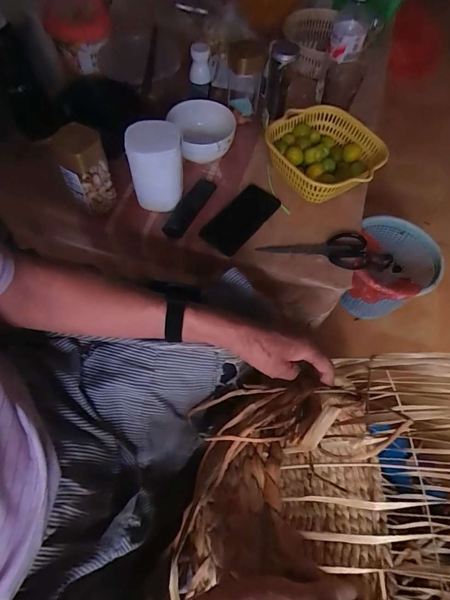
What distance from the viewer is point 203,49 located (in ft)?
2.458

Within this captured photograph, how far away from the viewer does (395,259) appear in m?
1.017

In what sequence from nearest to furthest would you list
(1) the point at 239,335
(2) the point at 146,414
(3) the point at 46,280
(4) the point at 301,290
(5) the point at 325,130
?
(3) the point at 46,280
(1) the point at 239,335
(2) the point at 146,414
(4) the point at 301,290
(5) the point at 325,130

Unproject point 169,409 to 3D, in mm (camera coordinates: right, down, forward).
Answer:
(-77, 152, 500)

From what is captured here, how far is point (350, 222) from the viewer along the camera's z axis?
649 millimetres

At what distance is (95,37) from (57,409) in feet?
2.520

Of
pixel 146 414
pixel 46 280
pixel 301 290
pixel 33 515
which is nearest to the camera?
pixel 33 515

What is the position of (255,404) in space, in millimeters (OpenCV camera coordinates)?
(39, 133, 458)

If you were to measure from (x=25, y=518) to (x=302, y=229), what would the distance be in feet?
1.854

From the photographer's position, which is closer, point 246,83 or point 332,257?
point 332,257

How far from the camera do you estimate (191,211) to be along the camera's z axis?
0.661m

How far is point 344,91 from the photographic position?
67.8 centimetres

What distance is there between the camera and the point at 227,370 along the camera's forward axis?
505mm

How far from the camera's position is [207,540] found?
1.406ft

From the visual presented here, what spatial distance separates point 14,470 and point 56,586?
0.142 metres

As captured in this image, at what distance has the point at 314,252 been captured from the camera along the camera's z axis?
2.086ft

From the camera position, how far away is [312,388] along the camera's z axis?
0.466 meters

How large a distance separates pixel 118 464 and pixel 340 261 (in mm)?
473

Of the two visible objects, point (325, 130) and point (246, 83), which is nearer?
point (325, 130)

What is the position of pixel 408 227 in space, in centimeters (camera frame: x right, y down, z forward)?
(49.1, -19.4, 96.2)

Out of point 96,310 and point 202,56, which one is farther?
point 202,56

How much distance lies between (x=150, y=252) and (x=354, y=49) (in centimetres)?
59.1

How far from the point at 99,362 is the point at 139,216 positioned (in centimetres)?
29.8
